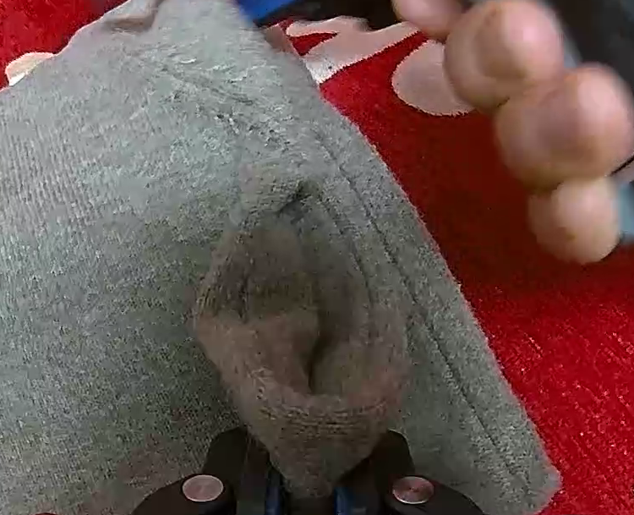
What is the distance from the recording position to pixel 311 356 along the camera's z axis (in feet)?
0.339

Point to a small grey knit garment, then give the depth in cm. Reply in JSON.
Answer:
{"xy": [69, 216], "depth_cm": 13.0}

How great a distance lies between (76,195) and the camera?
0.133 m

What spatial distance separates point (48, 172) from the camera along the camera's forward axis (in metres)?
0.139

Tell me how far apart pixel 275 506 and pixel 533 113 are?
0.244 feet

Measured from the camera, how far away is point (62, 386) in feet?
0.365

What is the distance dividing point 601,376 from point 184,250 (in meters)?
0.117

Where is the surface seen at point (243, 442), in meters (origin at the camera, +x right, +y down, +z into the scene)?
(-0.014, 0.035, 0.093)

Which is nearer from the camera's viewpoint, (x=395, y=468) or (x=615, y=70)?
(x=615, y=70)

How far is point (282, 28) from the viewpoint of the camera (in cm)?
25.5

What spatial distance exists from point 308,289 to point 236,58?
0.269 feet

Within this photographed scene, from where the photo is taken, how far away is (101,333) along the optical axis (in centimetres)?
11.5

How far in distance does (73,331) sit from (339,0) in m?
0.135

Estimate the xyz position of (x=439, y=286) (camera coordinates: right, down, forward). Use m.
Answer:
(0.030, 0.007, 0.125)

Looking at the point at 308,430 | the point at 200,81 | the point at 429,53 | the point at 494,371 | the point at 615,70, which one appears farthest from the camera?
the point at 429,53

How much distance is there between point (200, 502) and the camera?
0.252 feet

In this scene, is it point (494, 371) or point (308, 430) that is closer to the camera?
point (308, 430)

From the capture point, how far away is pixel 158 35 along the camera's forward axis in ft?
0.535
